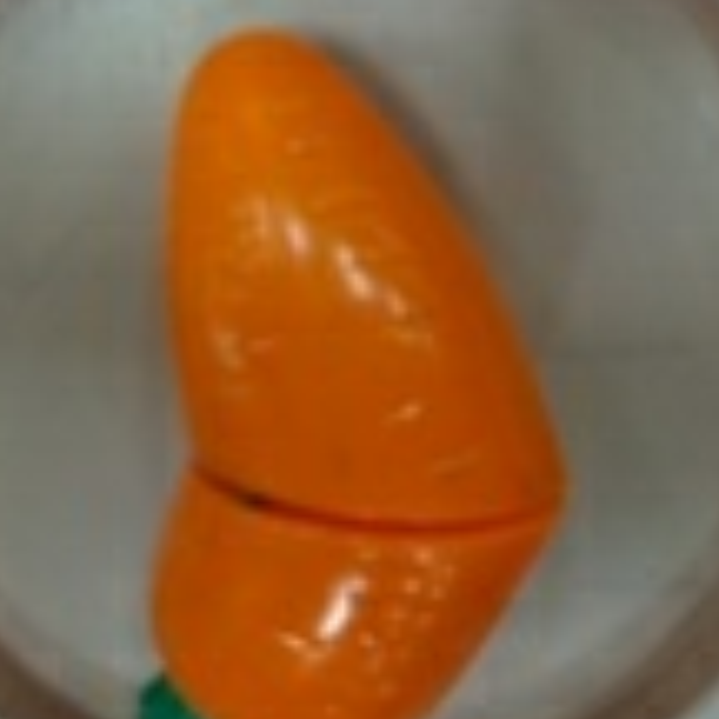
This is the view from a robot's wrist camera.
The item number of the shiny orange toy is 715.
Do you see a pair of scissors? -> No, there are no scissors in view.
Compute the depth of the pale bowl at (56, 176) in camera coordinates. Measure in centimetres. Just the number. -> 11
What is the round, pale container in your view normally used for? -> Holding food or small items
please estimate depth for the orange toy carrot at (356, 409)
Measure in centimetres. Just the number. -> 8
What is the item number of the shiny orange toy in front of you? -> 715
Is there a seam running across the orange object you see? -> Yes, a dark seam runs across it.
